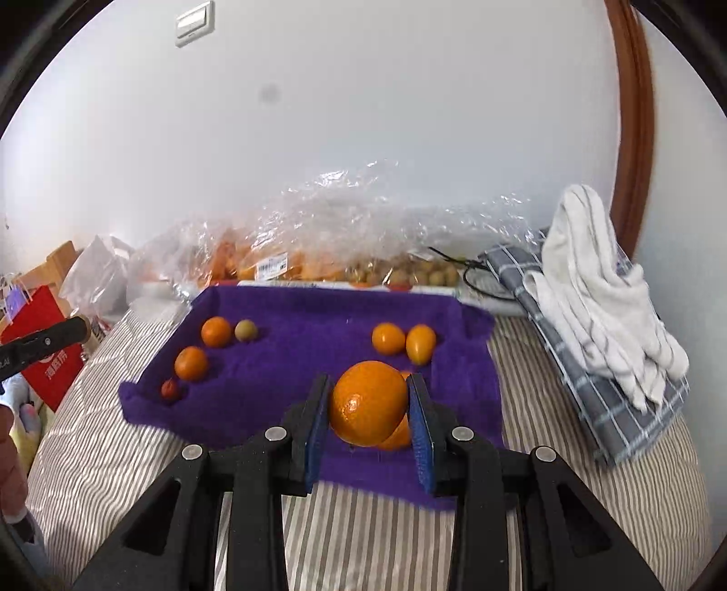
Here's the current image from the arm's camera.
**Question:** Where in the image can you see an orange? If something is missing from the image, reply 'n/a'.
**Answer:** (367, 402)

**Question:** tiny fruit visible? (yes/no)
**Answer:** yes

**Question:** Point to a small round fruit, then give the depth in m. If something is missing from the image, reply 'n/a'.
**Answer:** (246, 330), 0.305 m

**Question:** At which pixel can you see a mandarin, and how far away, in m? If something is missing from the image, reply 'n/a'.
**Answer:** (216, 331), 0.296 m

